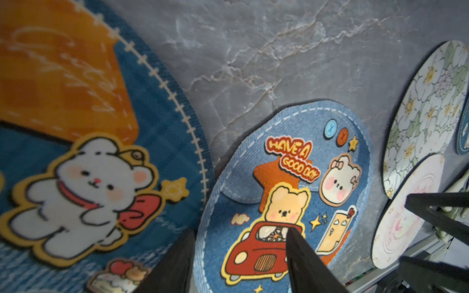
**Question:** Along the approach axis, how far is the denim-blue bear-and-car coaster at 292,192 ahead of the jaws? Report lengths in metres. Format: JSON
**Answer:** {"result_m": 0.03}

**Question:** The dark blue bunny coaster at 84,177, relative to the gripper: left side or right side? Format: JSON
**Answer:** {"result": "left"}

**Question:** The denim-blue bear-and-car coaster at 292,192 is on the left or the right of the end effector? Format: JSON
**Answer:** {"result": "right"}

